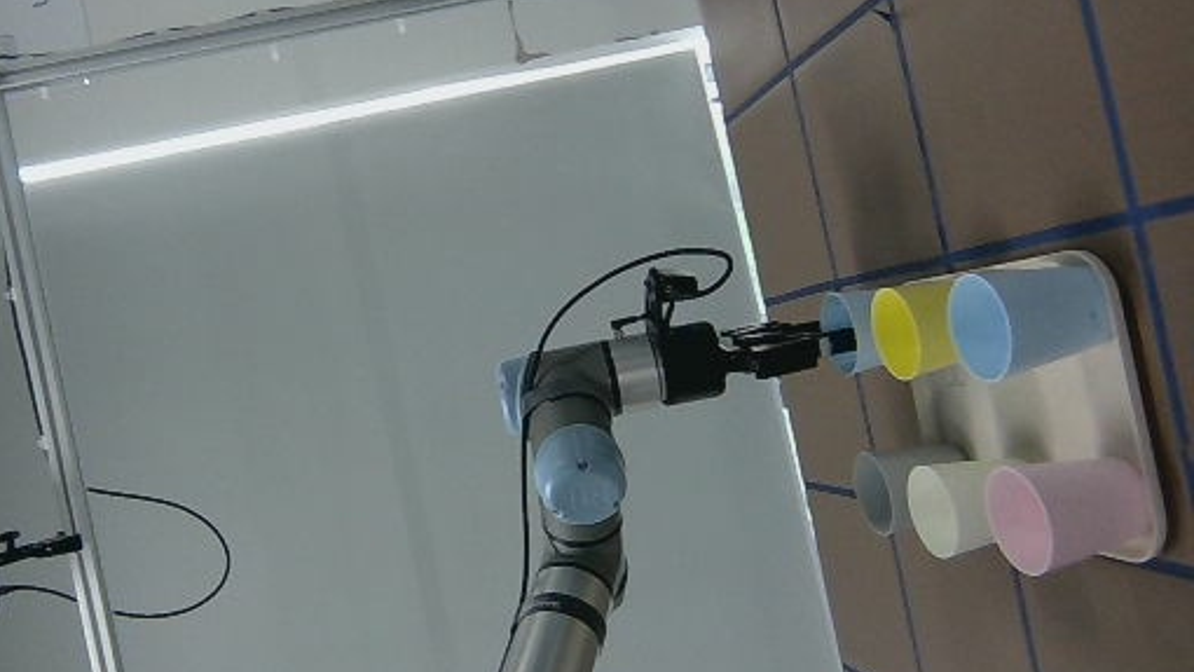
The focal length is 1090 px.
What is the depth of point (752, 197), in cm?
136.9
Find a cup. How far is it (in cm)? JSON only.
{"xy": [1061, 513], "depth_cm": 72.2}
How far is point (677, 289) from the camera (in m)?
1.012
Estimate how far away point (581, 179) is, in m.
2.559
